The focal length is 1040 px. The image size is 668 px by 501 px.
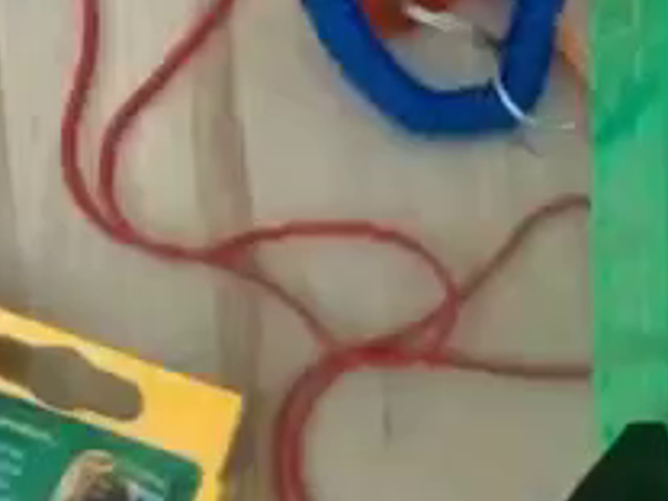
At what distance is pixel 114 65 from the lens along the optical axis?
0.23 metres

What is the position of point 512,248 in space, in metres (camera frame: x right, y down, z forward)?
(0.038, 0.000, 0.214)

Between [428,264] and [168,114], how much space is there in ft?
0.20

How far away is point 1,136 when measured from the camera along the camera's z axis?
0.23 m

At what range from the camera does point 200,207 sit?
0.23 meters

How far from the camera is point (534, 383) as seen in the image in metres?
0.21

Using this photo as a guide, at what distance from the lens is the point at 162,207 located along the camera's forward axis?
0.23m

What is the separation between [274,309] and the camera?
22.1cm

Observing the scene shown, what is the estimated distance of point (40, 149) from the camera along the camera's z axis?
23.1cm

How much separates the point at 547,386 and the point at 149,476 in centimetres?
8.0

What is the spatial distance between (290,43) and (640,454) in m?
0.15

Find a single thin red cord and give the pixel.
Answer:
(158, 59)

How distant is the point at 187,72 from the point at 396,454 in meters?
0.09

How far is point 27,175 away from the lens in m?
0.23

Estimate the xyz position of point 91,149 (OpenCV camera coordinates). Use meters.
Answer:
(-0.047, -0.020, 0.229)
